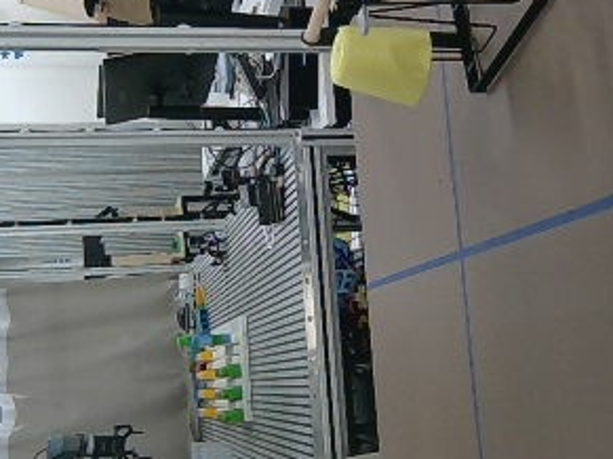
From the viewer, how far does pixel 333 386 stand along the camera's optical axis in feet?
6.791

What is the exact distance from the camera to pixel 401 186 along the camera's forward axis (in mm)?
1278

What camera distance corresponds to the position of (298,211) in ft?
6.896

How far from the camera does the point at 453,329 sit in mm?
1119

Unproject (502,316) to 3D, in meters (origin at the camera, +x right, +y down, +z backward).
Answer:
(0.198, 0.088, -0.982)

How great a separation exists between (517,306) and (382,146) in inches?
18.34

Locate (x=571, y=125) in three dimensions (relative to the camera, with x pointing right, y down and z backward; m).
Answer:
(0.224, -0.088, -0.816)

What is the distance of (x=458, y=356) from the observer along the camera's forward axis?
1108mm

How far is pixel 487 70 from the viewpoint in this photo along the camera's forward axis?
38.33 inches

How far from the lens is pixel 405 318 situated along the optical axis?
1296 millimetres

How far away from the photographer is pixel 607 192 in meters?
0.764

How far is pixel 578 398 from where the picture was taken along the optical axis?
0.830 m

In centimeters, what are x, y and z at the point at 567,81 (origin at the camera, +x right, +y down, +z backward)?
(22.1, -12.6, -81.6)

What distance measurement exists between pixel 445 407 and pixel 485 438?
0.123 m
